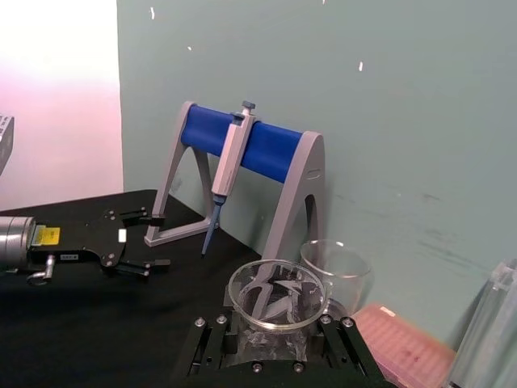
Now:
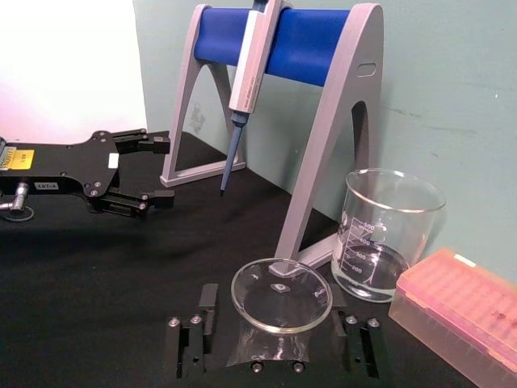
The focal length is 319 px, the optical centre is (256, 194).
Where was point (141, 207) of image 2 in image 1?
[145, 274]
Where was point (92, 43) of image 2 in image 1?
[79, 107]
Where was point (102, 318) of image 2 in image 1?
[105, 366]
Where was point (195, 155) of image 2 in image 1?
[175, 217]
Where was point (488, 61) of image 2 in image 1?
[393, 171]
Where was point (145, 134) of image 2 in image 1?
[144, 211]
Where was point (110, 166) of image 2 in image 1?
[120, 240]
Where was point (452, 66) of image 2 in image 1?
[373, 170]
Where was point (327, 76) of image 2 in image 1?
[286, 176]
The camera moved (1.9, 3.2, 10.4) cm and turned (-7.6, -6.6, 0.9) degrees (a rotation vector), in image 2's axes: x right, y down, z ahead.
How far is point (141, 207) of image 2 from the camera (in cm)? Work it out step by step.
Same point in image 1: (145, 274)
Lens distortion: small
Without the rotation = (145, 274) rotated by (7.6, 6.6, -0.9) degrees = (188, 230)
Parallax in x = 188 − 141 = 47 px
Pixels from centre = 188 − 256 = -68 px
Depth = (focal length × move right − pixels from centre × move ahead) / parallax = (319 × 1.9 − (-68) × 10.4) / 47 = (606.1 − (-707.2)) / 47 = 1313.3 / 47 = 27.9 cm
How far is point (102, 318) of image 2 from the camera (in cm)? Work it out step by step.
Same point in image 1: (105, 366)
Lens distortion: small
Without the rotation = (105, 366) rotated by (7.6, 6.6, -0.9) degrees = (157, 310)
Parallax in x = 157 − 102 = 55 px
Pixels from centre = 157 − 256 = -99 px
Depth = (focal length × move right − pixels from centre × move ahead) / parallax = (319 × 1.9 − (-99) × 10.4) / 55 = (606.1 − (-1029.6)) / 55 = 1635.7 / 55 = 29.7 cm
